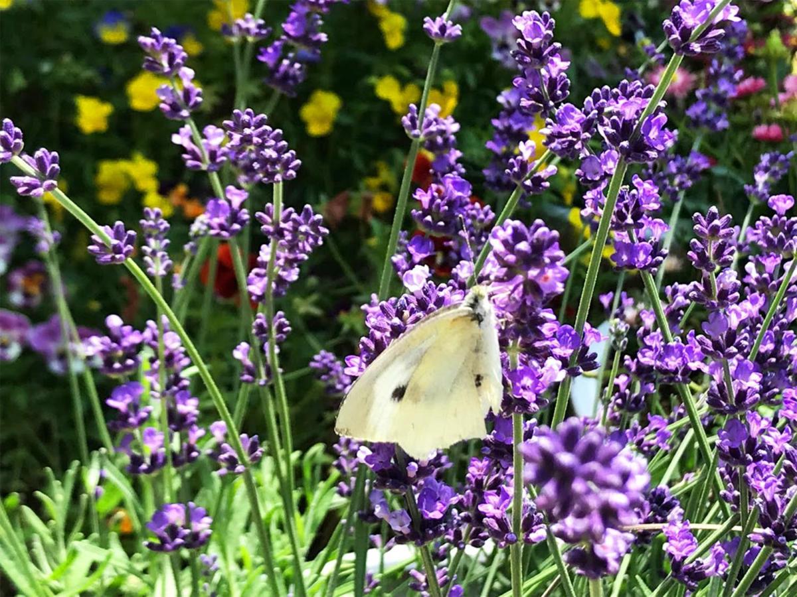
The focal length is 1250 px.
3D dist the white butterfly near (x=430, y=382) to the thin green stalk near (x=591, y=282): 0.043 meters
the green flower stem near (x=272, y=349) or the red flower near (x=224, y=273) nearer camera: The green flower stem
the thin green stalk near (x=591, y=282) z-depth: 0.269 meters
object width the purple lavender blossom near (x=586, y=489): 0.025 meters
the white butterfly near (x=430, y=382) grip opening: 0.028 meters
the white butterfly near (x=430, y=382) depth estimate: 0.283 meters
